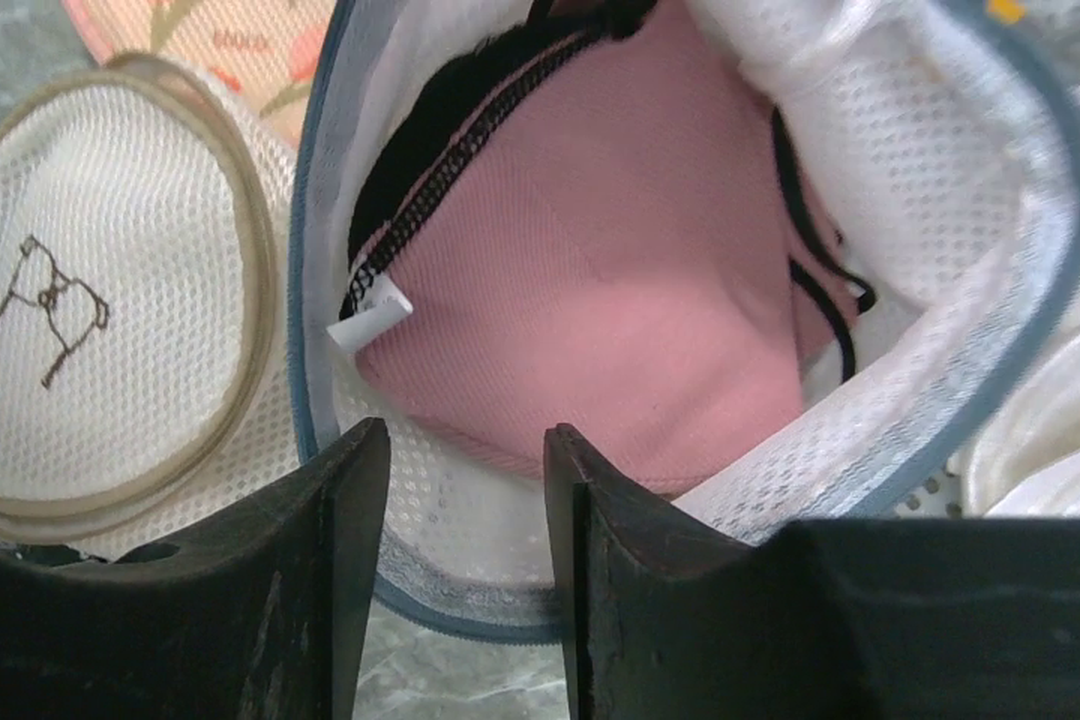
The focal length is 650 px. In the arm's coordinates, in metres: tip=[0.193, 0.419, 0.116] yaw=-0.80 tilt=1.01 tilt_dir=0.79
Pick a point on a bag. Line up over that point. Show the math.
Bag: pixel (939, 134)
Where the gripper would land: (473, 440)
Error right in the picture ≈ 0.108 m
Error up in the picture ≈ 0.068 m
Picture right, in the arm's axes = (cos(yaw), sin(yaw)) = (cos(-0.80), sin(-0.80)) = (0.697, -0.717)
Picture up, in the arm's axes = (-sin(yaw), cos(yaw)) = (0.717, 0.697)
Move = error right × picture right + error up × picture up = 0.108 × (0.697, -0.717) + 0.068 × (0.717, 0.697) = (0.124, -0.030) m
Target = tip + move = (0.193, 0.419) + (0.124, -0.030) = (0.317, 0.389) m
Length of the move = √(0.124² + (-0.030)²) = 0.128 m
Already lined up (within 0.02 m)? 0.128 ≥ 0.02, so no
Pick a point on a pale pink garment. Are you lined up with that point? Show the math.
Pale pink garment: pixel (591, 269)
Where the gripper would land: (473, 440)
Error right in the picture ≈ 0.033 m
Error up in the picture ≈ 0.049 m
Picture right, in the arm's axes = (cos(yaw), sin(yaw)) = (cos(-0.80), sin(-0.80)) = (0.697, -0.717)
Picture up, in the arm's axes = (-sin(yaw), cos(yaw)) = (0.717, 0.697)
Move = error right × picture right + error up × picture up = 0.033 × (0.697, -0.717) + 0.049 × (0.717, 0.697) = (0.058, 0.010) m
Target = tip + move = (0.193, 0.419) + (0.058, 0.010) = (0.251, 0.429) m
Length of the move = √(0.058² + 0.010²) = 0.059 m
Lined up (within 0.02 m)? 0.059 ≥ 0.02, so no
